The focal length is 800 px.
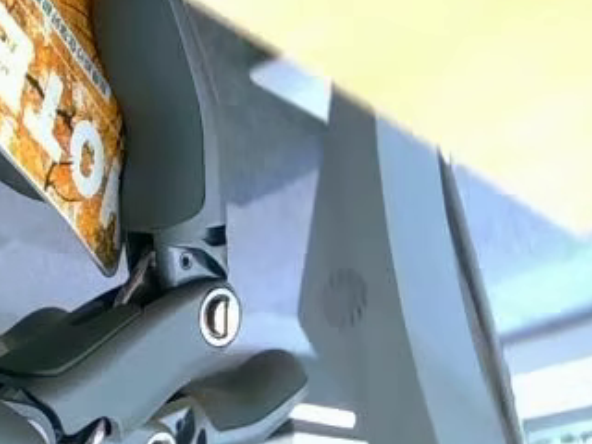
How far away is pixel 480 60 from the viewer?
347mm

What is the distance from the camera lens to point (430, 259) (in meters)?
1.331

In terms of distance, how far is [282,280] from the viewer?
2.581m

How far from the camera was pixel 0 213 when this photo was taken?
2006mm

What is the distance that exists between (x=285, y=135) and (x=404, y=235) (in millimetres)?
574

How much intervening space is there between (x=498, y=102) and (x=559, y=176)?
98mm

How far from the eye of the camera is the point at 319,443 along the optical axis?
318.4 cm

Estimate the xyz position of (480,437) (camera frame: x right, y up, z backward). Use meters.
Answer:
(0.255, -0.306, -1.216)

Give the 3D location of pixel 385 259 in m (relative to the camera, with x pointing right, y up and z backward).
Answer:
(0.129, -0.056, -1.248)

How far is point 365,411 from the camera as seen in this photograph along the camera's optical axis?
3.933 ft

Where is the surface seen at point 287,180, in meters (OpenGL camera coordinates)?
(-0.026, 0.103, -1.971)

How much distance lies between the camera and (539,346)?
11.429 feet

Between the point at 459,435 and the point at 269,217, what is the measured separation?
106.6cm

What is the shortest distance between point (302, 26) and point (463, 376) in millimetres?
1027

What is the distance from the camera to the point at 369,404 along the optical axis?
3.933 feet

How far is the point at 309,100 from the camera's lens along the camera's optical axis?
5.259 ft

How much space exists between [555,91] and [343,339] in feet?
2.971

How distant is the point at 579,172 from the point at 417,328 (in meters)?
0.772
